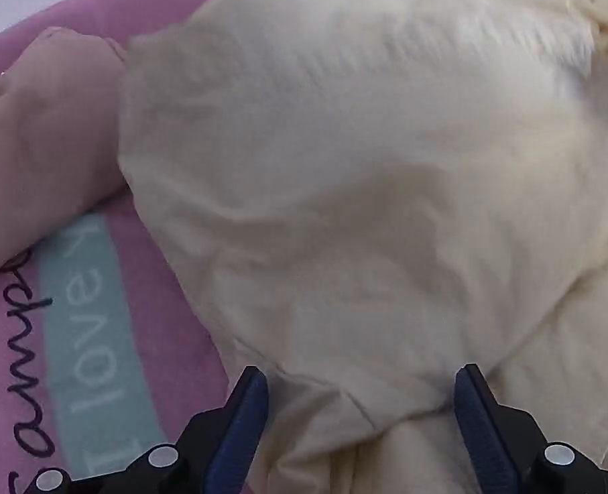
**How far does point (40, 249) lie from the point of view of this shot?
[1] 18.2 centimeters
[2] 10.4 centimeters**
[1] 18.2 centimeters

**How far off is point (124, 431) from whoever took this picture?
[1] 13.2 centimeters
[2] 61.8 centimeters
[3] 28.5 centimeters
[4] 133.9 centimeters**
[1] 13.2 centimeters

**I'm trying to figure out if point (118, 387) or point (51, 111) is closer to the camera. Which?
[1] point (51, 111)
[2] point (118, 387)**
[2] point (118, 387)

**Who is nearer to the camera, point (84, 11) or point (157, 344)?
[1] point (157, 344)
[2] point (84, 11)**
[1] point (157, 344)

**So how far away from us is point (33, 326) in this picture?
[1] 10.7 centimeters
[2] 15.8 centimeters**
[2] 15.8 centimeters

